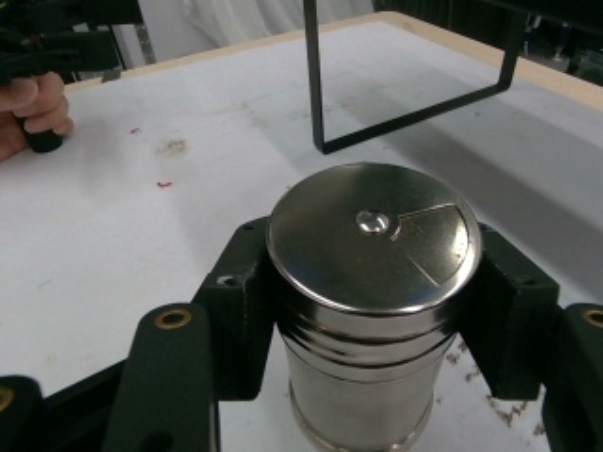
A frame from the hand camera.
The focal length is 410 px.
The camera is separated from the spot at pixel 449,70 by 42.1 centimeters.
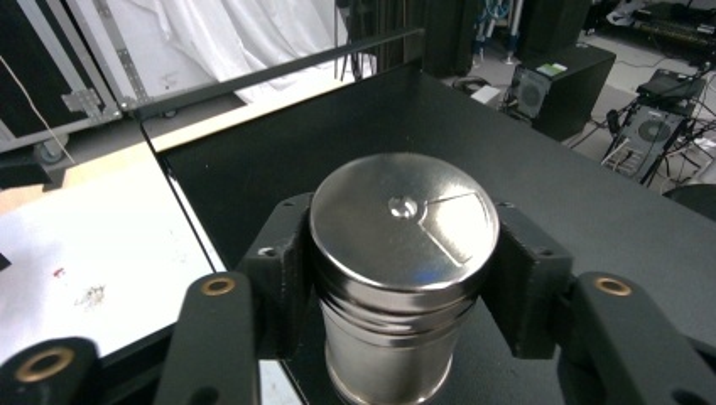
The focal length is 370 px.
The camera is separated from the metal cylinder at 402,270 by 6.1 centimeters.
